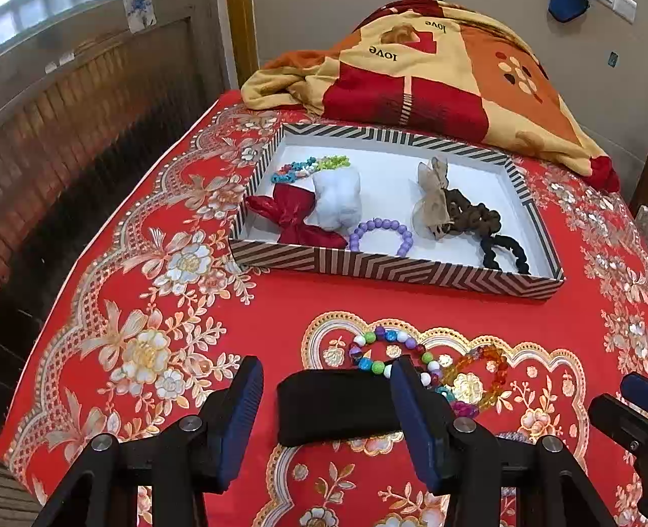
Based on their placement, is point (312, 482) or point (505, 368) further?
point (505, 368)

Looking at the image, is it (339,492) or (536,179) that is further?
(536,179)

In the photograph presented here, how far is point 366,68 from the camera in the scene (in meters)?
0.486

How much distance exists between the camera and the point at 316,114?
494mm

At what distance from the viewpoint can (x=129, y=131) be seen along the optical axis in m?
0.463

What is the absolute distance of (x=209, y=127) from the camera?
480 millimetres

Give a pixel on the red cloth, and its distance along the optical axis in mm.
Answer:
(249, 310), 262 mm

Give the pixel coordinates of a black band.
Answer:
[337,411]

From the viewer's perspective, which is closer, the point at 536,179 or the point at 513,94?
the point at 536,179

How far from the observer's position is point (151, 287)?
0.907 feet

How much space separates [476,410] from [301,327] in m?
0.159

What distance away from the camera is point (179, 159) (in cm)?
41.9

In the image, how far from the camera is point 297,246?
0.840 feet

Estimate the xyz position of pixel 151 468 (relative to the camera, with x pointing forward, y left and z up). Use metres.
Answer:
(0.059, 0.046, -0.052)

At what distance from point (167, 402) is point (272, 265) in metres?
0.152

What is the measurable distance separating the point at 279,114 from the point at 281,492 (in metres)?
0.534

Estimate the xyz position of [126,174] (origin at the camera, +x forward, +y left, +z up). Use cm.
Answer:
(48.2, 36.6, 17.6)

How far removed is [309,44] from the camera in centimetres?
72.2

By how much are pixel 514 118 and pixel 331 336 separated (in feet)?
1.624
